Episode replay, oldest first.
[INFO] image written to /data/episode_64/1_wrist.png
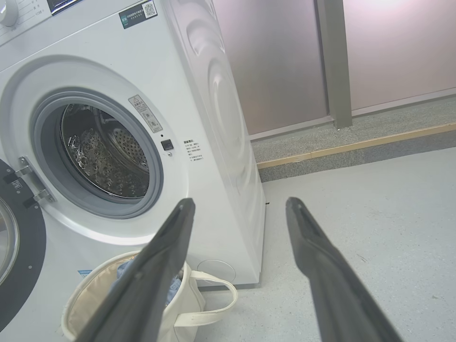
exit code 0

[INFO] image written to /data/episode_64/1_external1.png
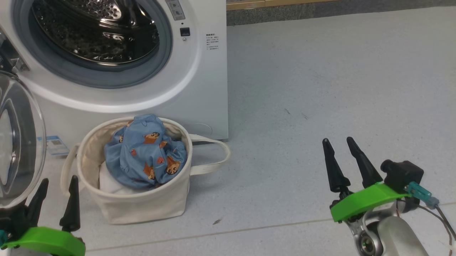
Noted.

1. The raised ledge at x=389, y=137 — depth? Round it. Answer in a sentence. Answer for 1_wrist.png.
The raised ledge at x=389, y=137 sits about 1.01 m away.
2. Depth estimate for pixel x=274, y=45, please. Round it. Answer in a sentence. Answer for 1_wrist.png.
That's 1.27 m.
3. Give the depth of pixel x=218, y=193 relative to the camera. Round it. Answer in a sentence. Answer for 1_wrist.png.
The depth is 0.53 m.
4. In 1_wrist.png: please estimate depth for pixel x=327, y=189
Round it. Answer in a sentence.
Pixel x=327, y=189 sits about 1.00 m away.
